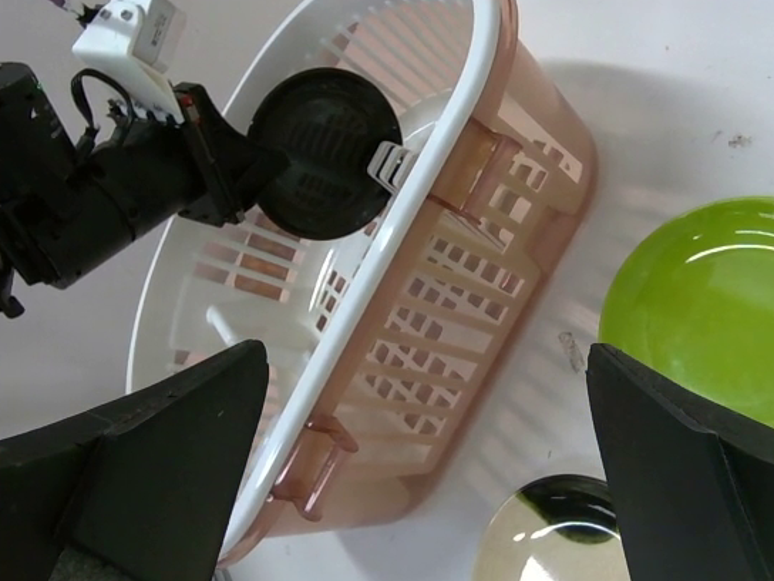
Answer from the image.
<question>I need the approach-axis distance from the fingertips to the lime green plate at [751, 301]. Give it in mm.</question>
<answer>108 millimeters</answer>
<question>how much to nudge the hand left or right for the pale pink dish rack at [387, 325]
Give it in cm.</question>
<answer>left 2.7 centimeters</answer>
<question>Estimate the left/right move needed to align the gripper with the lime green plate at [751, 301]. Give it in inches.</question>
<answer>right 6.8 inches</answer>
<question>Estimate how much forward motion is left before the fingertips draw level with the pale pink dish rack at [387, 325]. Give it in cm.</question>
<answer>9.9 centimeters</answer>
